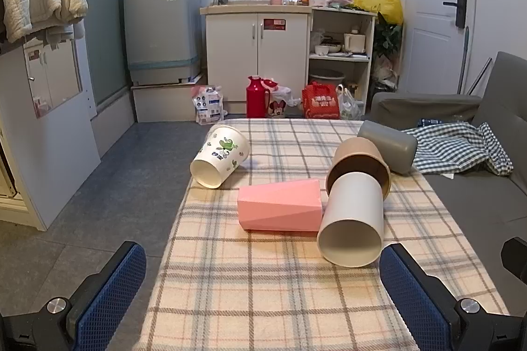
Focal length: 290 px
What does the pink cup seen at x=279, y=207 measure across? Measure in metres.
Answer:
~0.058 metres
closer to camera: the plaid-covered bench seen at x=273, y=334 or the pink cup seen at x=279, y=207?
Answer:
the plaid-covered bench
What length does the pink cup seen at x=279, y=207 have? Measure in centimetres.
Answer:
~9.7 centimetres
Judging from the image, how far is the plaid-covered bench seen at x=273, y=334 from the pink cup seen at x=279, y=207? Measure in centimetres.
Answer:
~14.0 centimetres
